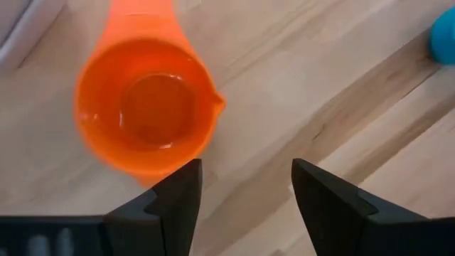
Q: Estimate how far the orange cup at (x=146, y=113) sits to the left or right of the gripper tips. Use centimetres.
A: Estimate: 8 centimetres left.
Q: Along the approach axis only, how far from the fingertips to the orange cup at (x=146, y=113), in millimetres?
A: The orange cup at (x=146, y=113): 82 millimetres.
